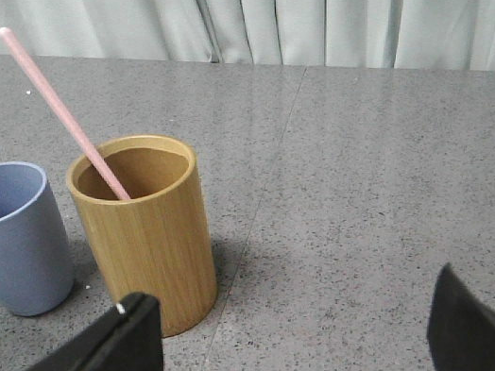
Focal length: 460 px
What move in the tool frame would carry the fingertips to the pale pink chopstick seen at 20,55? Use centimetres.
16.2 cm left, 5.1 cm up, 19.3 cm forward.
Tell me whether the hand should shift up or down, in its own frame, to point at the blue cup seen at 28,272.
Down.
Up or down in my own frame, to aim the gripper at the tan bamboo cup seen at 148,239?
Down.
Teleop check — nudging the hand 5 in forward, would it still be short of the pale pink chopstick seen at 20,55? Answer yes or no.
Yes.
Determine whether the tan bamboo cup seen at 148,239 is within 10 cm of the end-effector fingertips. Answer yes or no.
No.
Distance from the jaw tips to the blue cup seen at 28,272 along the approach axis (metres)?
0.200 m.
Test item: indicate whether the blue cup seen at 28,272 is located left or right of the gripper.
Left.
